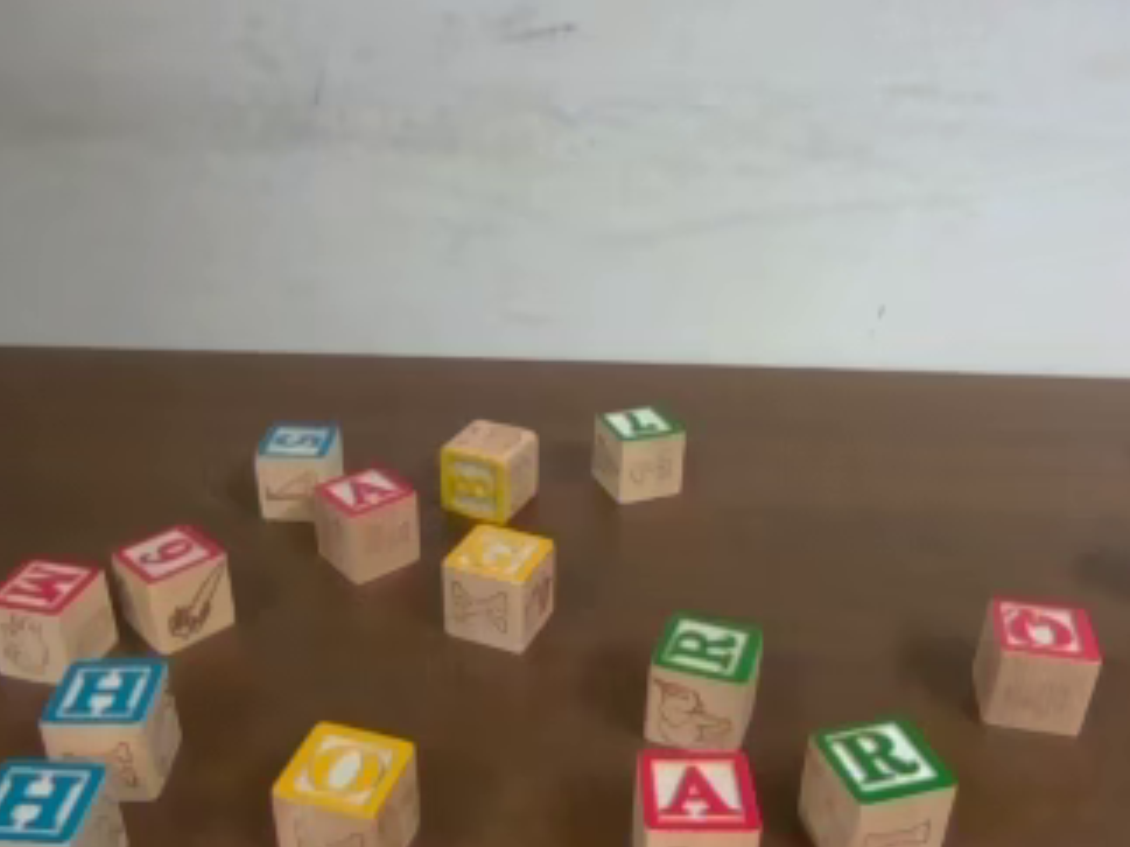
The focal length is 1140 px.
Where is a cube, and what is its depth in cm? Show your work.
Pixel: (876, 796)
Endpoints: (804, 816), (954, 783)
Span in pixels = √((954 − 804)² + (816 − 783)²) = 154 px
True span ≈ 4.2 cm
Distance = focal length × true span ÷ span in pixels = 1140 × 4.2 ÷ 154 = 31.1 cm
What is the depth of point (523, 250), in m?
0.600
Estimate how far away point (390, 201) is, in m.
0.591
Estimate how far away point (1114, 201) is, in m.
0.566
